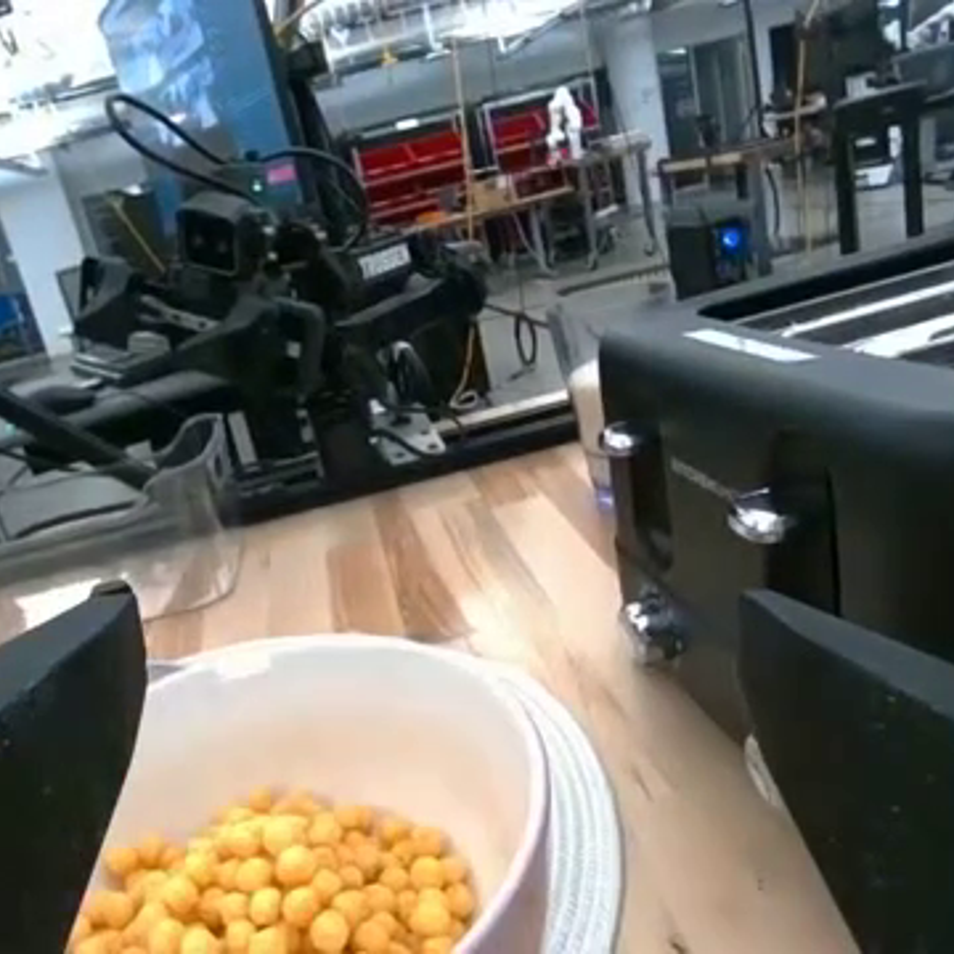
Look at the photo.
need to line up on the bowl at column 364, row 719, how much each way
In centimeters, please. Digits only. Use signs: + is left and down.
(+1.2, +14.3)
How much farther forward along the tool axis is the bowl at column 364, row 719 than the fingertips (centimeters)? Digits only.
17.8
